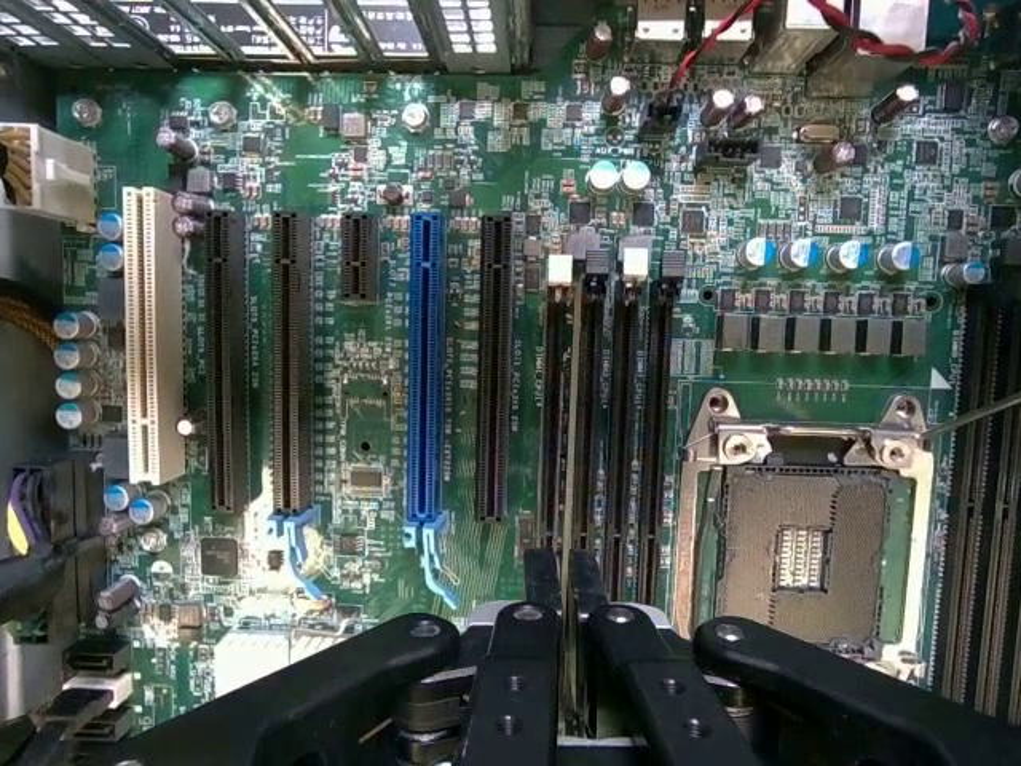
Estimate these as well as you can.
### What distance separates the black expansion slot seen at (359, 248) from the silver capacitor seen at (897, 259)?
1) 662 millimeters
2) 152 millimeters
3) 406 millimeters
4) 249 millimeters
2)

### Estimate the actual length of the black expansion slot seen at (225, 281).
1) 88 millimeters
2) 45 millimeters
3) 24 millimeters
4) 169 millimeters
1)

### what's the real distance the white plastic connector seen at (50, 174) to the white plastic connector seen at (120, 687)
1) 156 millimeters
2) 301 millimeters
1)

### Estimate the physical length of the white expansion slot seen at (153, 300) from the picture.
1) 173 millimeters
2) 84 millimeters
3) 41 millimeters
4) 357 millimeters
2)

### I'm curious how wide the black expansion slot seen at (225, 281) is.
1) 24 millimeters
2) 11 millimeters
2)

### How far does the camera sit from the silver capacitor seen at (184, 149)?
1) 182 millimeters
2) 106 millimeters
1)

